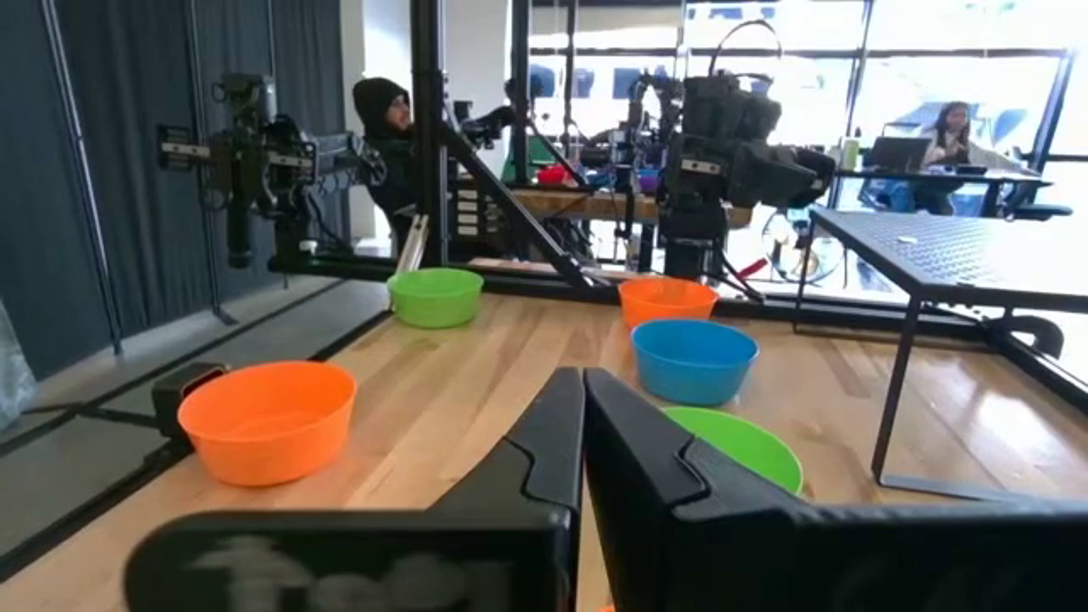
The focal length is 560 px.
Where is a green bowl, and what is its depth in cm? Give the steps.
Position in the image: (436, 291)
Endpoints: (391, 298), (478, 298)
Size in pixels = 478 - 391 = 87 px
True size ≈ 10.5 cm
Distance from the camera = focal length * true size / size in pixels = 560 * 10.5 / 87 = 67.6 cm
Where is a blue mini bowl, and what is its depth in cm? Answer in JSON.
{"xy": [692, 371], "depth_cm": 48.7}
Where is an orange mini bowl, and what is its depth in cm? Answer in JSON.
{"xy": [266, 417], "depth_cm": 43.8}
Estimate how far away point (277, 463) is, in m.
0.366
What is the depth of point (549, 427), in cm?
7.8
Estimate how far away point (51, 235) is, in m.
2.098
